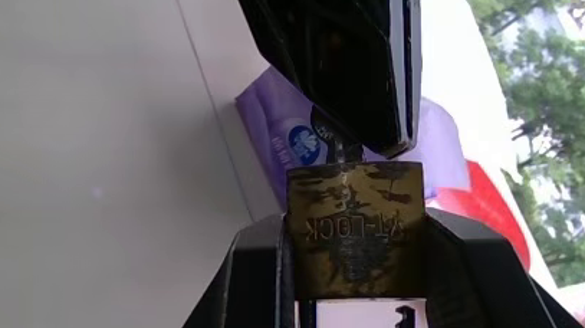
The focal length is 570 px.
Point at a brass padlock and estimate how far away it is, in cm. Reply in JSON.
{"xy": [357, 213], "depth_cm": 9.6}
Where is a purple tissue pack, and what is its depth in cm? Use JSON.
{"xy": [273, 108], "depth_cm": 34.2}
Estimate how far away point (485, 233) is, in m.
0.09
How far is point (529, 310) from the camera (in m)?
0.07
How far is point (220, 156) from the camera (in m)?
0.36
